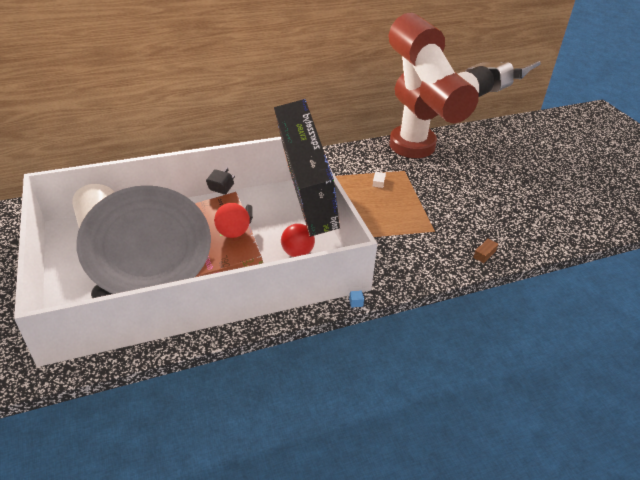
**Question:** Please tell me the depth of the point at <424, 106> as seen from the camera.
**Answer:** 138.3 cm, roughly.

**Question:** In this photo, does the box at <308, 167> lie less than 50 cm from the point the shot was taken from?
**Answer:** no

**Question:** What's the depth of the plate at <143, 239> in this frame?
**Answer:** I'd estimate 106.4 cm.

**Question:** Which lies at a shorter distance from the camera: the point at <243, 365> or the point at <204, 322>?
**Answer:** Looks like the point at <204, 322>.

